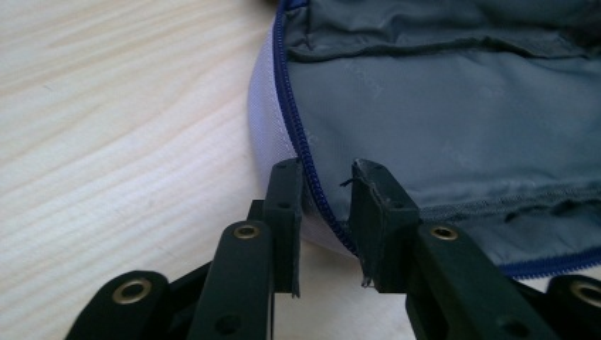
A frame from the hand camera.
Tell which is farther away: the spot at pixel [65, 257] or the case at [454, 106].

case at [454, 106]

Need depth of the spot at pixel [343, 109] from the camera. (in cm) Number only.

16.6

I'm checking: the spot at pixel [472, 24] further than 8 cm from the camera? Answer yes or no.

yes

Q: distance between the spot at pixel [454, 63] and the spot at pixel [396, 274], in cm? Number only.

15.6

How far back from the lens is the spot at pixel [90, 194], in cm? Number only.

13.1

